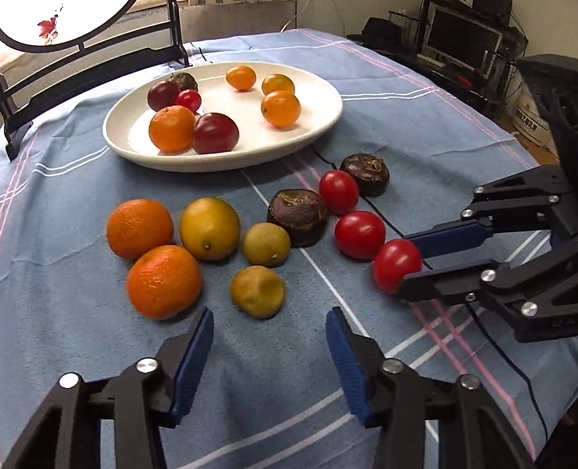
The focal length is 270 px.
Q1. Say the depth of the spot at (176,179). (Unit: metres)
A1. 0.214 m

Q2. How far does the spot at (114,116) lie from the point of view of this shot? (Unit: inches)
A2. 9.3 in

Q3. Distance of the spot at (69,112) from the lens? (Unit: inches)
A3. 12.6 in

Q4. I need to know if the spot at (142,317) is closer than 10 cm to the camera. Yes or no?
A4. no

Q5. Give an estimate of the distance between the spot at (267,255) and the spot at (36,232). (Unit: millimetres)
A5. 208 mm

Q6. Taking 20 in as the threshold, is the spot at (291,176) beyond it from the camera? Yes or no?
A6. no

